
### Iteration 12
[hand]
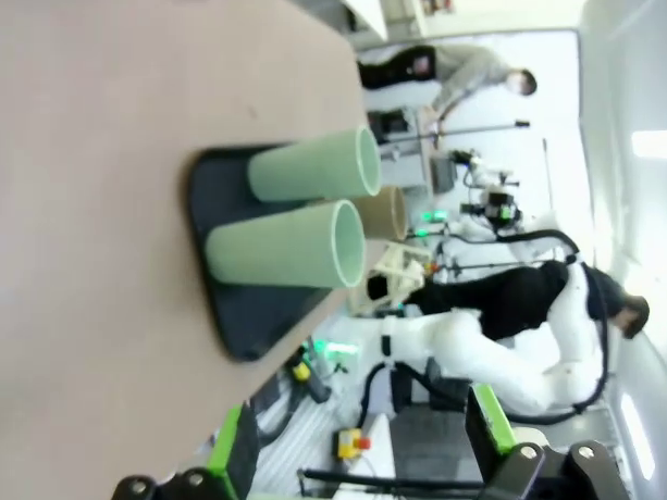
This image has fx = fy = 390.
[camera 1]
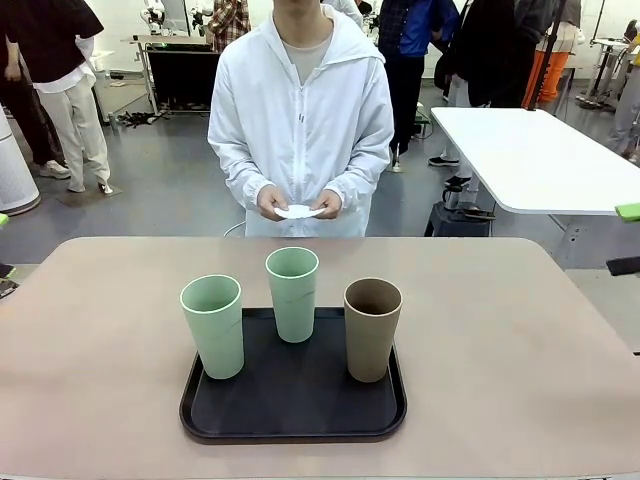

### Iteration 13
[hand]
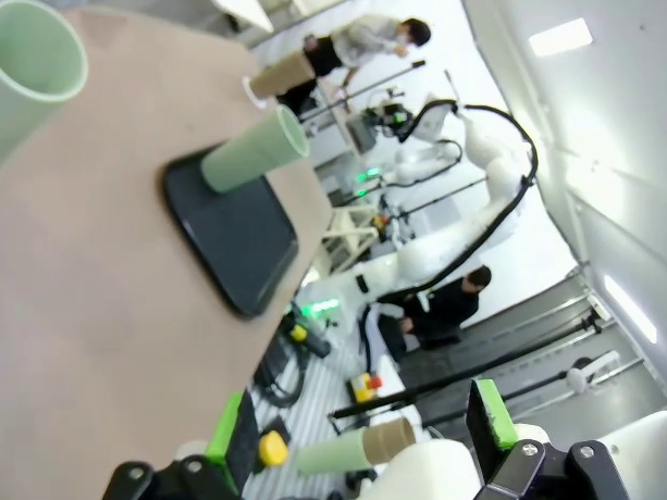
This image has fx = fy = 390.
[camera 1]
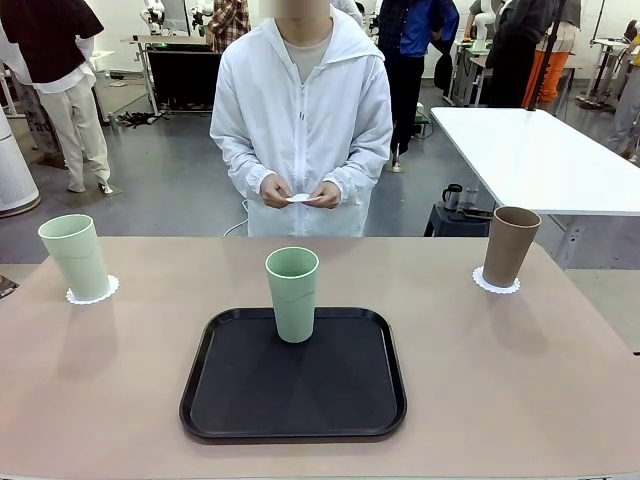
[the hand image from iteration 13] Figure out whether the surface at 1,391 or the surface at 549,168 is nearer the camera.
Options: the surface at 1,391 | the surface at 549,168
the surface at 1,391

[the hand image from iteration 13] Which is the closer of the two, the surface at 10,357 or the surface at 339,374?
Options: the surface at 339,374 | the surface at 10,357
the surface at 10,357

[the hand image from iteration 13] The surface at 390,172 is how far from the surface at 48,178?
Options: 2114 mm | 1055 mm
2114 mm

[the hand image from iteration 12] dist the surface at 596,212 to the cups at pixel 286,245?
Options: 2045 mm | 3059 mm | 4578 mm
4578 mm

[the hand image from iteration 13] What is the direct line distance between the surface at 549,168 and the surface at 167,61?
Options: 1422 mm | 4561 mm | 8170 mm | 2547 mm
4561 mm

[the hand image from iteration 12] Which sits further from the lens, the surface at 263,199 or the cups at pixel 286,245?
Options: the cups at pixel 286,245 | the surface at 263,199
the surface at 263,199

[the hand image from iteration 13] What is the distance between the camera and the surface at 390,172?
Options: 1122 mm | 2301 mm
2301 mm

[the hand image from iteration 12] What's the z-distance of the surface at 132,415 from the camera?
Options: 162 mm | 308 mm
308 mm

